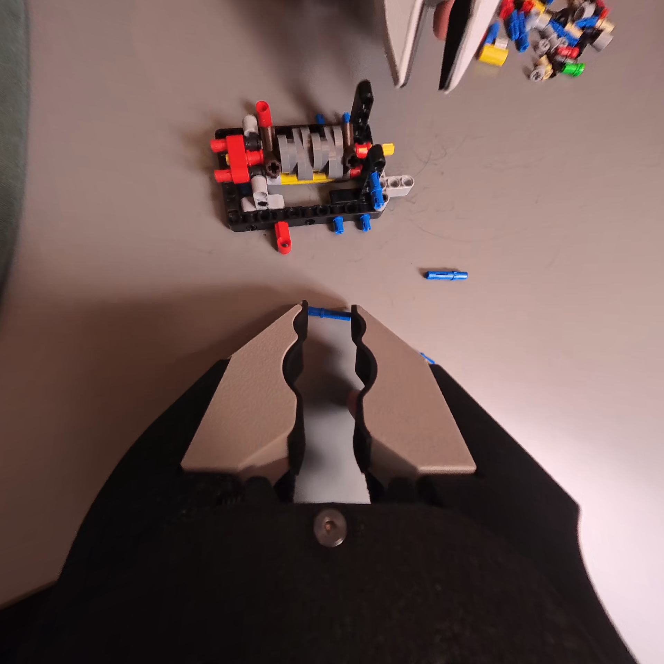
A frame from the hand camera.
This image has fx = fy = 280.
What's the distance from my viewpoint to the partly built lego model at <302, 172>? About 14.3cm
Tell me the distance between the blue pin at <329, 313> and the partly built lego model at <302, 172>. About 7.4cm
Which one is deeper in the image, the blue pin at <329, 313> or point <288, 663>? The blue pin at <329, 313>
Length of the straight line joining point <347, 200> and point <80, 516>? About 21.2cm
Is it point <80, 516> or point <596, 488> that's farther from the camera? Point <596, 488>
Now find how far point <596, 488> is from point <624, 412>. About 4.8cm
